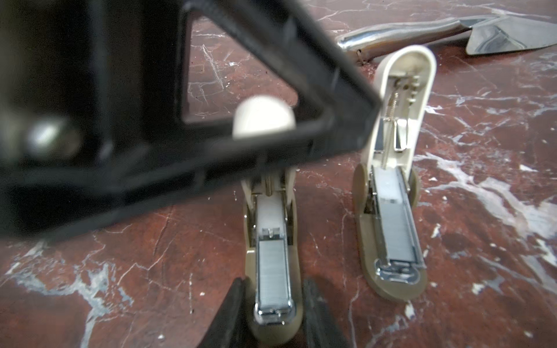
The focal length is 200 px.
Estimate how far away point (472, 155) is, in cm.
13.9
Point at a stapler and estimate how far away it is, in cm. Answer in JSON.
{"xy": [385, 184], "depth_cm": 10.7}
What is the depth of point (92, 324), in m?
0.098
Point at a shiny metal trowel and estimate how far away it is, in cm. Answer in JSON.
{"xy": [499, 34], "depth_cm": 20.8}
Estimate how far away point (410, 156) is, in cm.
10.5
